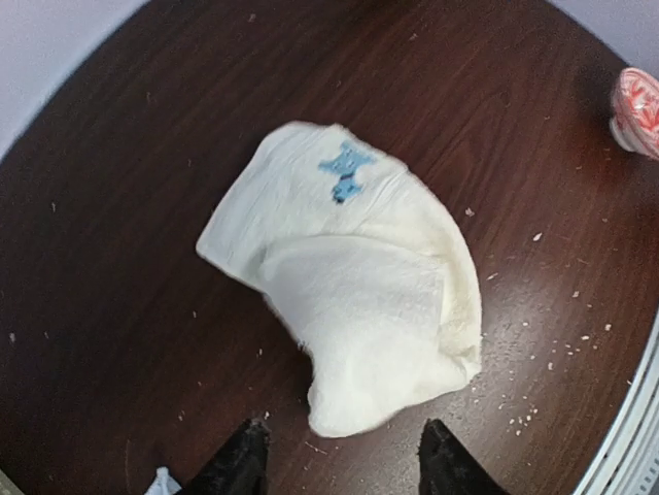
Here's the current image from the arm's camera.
The gripper should steer clear of the blue embroidered dog. Does that mean moving down or up in the image?
down
in the photo, which way should the gripper shift sideways to get in line with the cloth @ (325, 226)?
left
